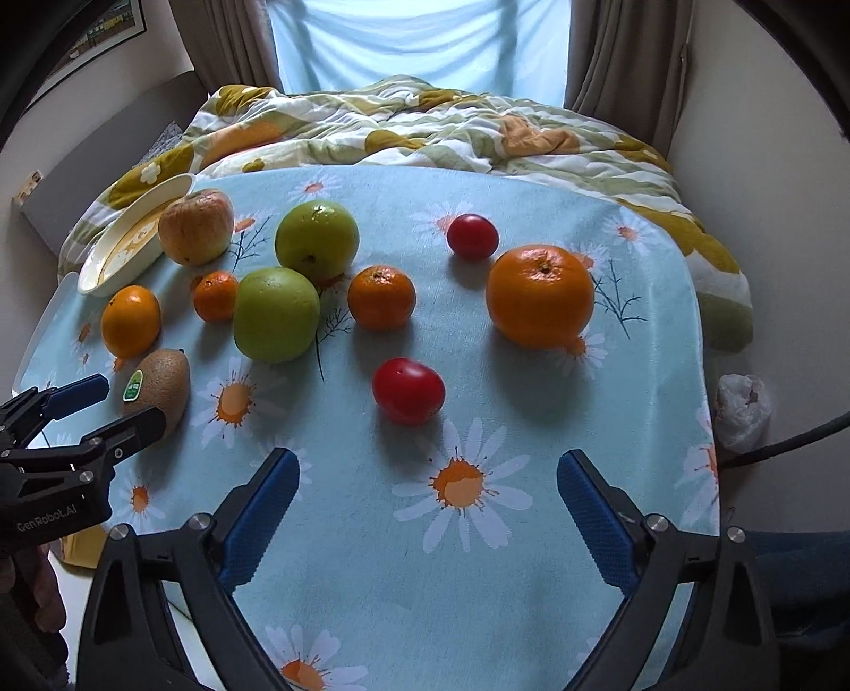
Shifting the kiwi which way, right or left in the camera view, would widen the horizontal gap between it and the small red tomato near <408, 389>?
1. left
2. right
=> 1
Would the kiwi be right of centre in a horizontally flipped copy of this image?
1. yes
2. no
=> 1
